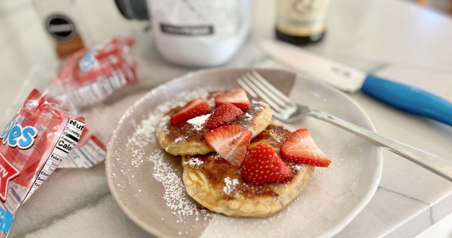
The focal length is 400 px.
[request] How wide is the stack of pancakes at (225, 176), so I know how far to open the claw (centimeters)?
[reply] Maybe 11.1 cm.
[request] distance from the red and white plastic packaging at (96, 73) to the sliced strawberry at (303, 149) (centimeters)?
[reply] About 24.0 cm apart.
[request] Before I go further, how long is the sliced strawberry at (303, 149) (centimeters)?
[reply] Estimated 3.6 cm.
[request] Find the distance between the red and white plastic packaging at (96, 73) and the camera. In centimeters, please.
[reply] 41.6 cm, roughly.
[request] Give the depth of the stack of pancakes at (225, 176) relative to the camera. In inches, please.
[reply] Estimated at 11.1 in.
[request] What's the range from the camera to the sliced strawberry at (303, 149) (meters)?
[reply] Around 0.290 m.
